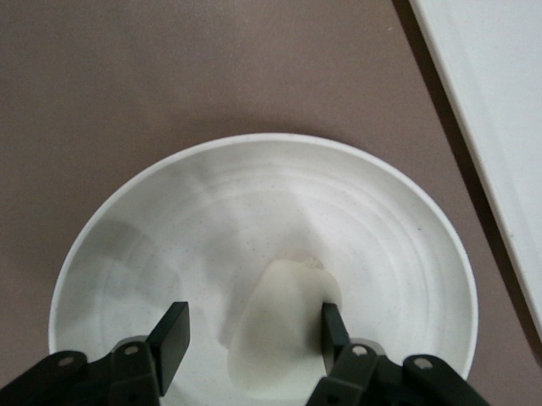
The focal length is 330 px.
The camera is 16 cm above the table.
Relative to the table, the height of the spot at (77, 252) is 3 cm.
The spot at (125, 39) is 0 cm above the table.
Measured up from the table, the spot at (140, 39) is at 0 cm.
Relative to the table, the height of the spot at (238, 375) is 2 cm.
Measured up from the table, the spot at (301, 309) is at 2 cm.
